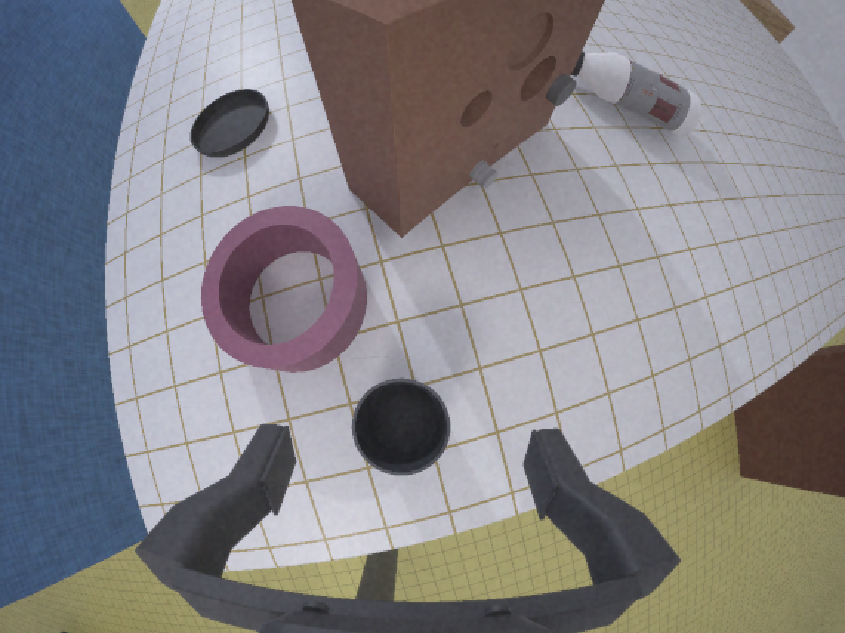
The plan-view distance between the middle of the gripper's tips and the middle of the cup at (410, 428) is 0.5 cm.
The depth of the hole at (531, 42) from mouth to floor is 0.4 cm.
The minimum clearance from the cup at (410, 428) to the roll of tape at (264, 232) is 3.6 cm.
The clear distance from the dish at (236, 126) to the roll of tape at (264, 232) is 10.5 cm.
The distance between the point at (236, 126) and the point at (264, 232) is 16.2 cm.
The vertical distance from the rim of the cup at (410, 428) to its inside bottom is 6.1 cm.
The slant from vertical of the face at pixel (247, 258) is 0 deg.
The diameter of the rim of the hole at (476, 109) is 2.7 cm.
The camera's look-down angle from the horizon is 78 deg.
